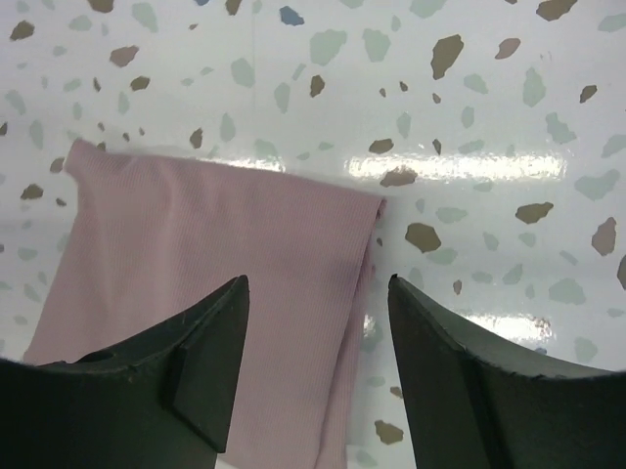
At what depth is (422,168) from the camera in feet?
0.727

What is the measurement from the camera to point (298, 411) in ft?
0.804

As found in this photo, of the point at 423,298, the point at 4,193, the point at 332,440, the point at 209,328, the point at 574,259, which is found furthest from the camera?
the point at 4,193

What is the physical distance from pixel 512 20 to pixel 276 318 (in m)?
0.215

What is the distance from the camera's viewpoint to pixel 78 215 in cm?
24.0

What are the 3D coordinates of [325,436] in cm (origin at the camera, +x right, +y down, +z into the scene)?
(0.3, 12.8, 24.9)

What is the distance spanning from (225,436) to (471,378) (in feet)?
0.263

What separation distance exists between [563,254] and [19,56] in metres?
0.368

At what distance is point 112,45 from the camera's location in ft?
0.802

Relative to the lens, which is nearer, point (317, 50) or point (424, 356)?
point (424, 356)

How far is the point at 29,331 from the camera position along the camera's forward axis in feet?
0.930

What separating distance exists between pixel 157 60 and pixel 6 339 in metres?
0.237

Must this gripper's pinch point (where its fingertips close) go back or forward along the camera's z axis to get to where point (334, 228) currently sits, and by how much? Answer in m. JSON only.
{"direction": "forward", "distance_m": 0.075}

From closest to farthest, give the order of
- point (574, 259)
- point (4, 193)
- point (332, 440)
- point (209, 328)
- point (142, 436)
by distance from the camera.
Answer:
point (142, 436), point (209, 328), point (574, 259), point (332, 440), point (4, 193)

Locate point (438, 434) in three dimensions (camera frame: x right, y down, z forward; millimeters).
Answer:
(27, 44, 86)

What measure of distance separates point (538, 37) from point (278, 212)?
172 millimetres

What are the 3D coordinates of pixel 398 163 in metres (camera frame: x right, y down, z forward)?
(0.045, -0.045, 0.224)

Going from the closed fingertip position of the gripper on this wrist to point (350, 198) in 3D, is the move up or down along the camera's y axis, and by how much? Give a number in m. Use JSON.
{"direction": "up", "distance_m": 0.042}

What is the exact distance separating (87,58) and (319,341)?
0.237 meters

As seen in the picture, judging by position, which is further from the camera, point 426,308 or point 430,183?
point 430,183

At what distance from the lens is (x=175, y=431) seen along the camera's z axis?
75 millimetres

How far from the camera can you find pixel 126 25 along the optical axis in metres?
0.241

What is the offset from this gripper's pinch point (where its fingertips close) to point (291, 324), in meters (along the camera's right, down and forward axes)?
(-0.017, 0.035, 0.091)

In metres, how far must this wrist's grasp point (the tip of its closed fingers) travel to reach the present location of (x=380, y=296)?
0.095

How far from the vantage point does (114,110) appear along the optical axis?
0.250 metres

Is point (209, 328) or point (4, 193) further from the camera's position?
point (4, 193)

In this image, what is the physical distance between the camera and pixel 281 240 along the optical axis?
238 millimetres
